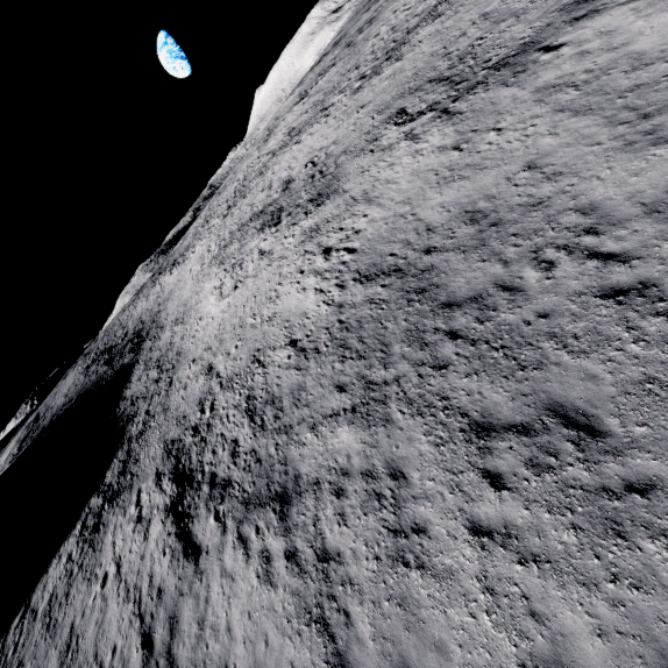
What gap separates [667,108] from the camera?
10.1m

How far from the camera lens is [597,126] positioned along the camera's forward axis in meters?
11.4

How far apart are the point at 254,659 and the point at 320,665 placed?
87.1 inches

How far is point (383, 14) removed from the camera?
1841 inches

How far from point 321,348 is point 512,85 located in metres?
13.5

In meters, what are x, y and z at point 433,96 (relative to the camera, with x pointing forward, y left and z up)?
(20.67, -5.41, 13.05)

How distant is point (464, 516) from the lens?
308 inches

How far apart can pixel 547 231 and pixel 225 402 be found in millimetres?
14954

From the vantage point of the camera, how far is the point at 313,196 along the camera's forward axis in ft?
84.9

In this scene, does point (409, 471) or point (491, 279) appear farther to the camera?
point (491, 279)

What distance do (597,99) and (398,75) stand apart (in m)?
19.3

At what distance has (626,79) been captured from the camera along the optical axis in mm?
11618

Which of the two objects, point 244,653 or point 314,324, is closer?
point 244,653

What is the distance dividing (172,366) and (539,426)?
1087 inches

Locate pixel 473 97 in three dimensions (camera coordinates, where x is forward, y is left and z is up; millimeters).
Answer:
(17497, -6392, 10948)

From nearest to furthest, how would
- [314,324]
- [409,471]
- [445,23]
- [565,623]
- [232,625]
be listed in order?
[565,623], [409,471], [232,625], [314,324], [445,23]

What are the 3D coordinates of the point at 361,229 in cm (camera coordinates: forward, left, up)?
(1790, -127, 498)

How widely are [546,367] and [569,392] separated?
0.78 metres

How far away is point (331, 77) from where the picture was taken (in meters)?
49.2

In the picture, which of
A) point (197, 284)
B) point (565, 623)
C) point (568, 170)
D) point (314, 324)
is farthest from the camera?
point (197, 284)

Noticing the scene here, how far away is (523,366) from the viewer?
28.9 ft

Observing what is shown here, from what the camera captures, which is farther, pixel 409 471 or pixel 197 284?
pixel 197 284

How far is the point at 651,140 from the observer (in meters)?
9.91
